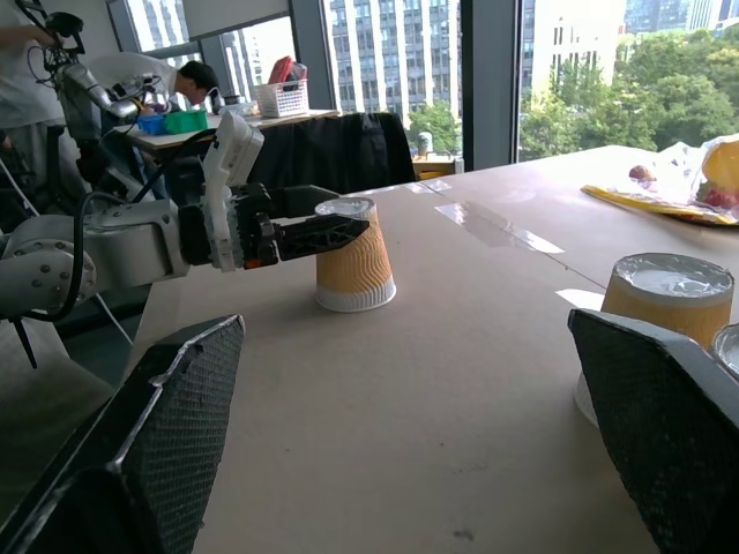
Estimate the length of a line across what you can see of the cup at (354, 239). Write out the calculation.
Physical size ≈ 9.8 cm
Edges: (353, 197), (356, 310)
Size in pixels = sqrt((356 - 353)^2 + (310 - 197)^2) = 113 px
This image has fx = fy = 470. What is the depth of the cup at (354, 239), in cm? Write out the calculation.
Depth = focal length * physical size / size in pixels = 470 * 9.8 / 113 = 40.8 cm
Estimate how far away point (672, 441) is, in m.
0.069
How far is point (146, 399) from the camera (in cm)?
6.4
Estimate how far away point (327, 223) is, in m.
0.360
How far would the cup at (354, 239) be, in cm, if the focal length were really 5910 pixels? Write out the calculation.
Depth = focal length * physical size / size in pixels = 5910 * 9.8 / 113 = 512.5 cm
